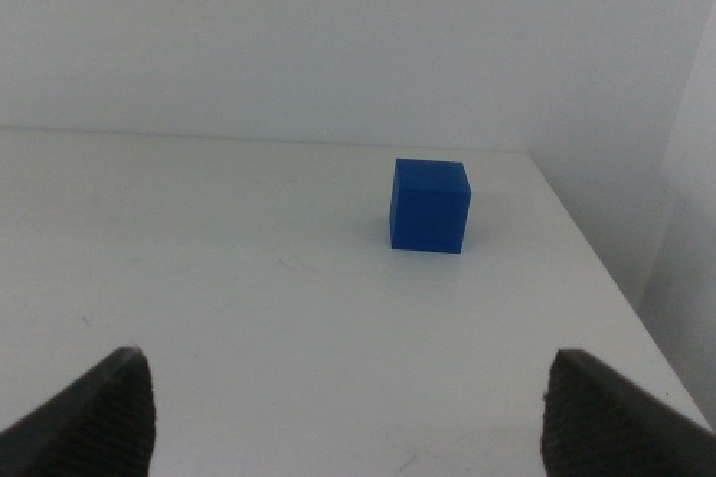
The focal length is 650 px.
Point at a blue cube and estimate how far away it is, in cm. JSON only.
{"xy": [431, 205], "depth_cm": 45.0}
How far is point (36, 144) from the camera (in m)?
0.620
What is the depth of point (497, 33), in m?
0.595
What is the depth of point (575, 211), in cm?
67.4
